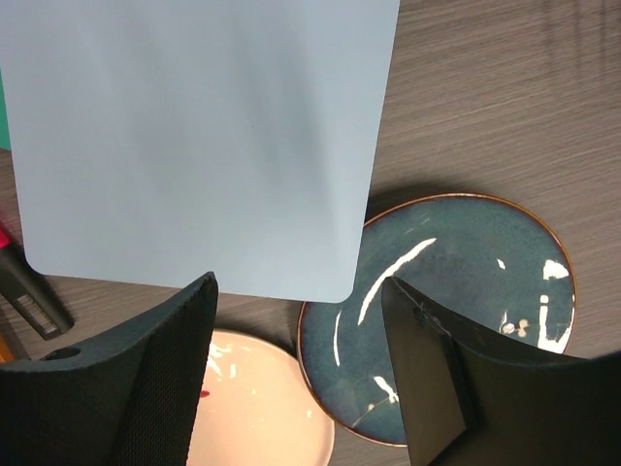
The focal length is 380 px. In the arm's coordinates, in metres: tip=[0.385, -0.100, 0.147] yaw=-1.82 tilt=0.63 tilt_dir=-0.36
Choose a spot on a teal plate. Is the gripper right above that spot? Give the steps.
Teal plate: pixel (446, 291)
Going straight down, the gripper lands at: (291, 222)
Error right in the image: about 0.122 m
Error up in the image: about -0.063 m
Image right, in the arm's axes = (cos(yaw), sin(yaw)) = (cos(-1.82), sin(-1.82)) = (-0.247, -0.969)
Image up, in the arm's axes = (-sin(yaw), cos(yaw)) = (0.969, -0.247)
Move = error right * image right + error up * image up = 0.122 * (-0.247, -0.969) + (-0.063) * (0.969, -0.247) = (-0.091, -0.103) m
New position = tip + move = (0.385, -0.100) + (-0.091, -0.103) = (0.294, -0.203) m
Distance to move = sqrt((-0.091)^2 + (-0.103)^2) = 0.137 m
Lined up (within 0.02 m)? 0.137 >= 0.02, so no
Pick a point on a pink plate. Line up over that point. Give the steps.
Pink plate: pixel (262, 408)
Going straight down, the gripper lands at: (291, 222)
Error right in the image: about -0.025 m
Error up in the image: about -0.163 m
Image right, in the arm's axes = (cos(yaw), sin(yaw)) = (cos(-1.82), sin(-1.82)) = (-0.247, -0.969)
Image up, in the arm's axes = (-sin(yaw), cos(yaw)) = (0.969, -0.247)
Move = error right * image right + error up * image up = -0.025 * (-0.247, -0.969) + (-0.163) * (0.969, -0.247) = (-0.152, 0.064) m
New position = tip + move = (0.385, -0.100) + (-0.152, 0.064) = (0.233, -0.036) m
Distance to move = sqrt((-0.152)^2 + 0.064^2) = 0.165 m
Already lined up (within 0.02 m)? 0.165 >= 0.02, so no
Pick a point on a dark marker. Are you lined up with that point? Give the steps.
Dark marker: pixel (29, 291)
Going straight down, the gripper lands at: (291, 222)
Error right in the image: about -0.182 m
Error up in the image: about -0.050 m
Image right, in the arm's axes = (cos(yaw), sin(yaw)) = (cos(-1.82), sin(-1.82)) = (-0.247, -0.969)
Image up, in the arm's axes = (-sin(yaw), cos(yaw)) = (0.969, -0.247)
Move = error right * image right + error up * image up = -0.182 * (-0.247, -0.969) + (-0.050) * (0.969, -0.247) = (-0.003, 0.189) m
New position = tip + move = (0.385, -0.100) + (-0.003, 0.189) = (0.382, 0.089) m
Distance to move = sqrt((-0.003)^2 + 0.189^2) = 0.189 m
Lined up (within 0.02 m)? 0.189 >= 0.02, so no
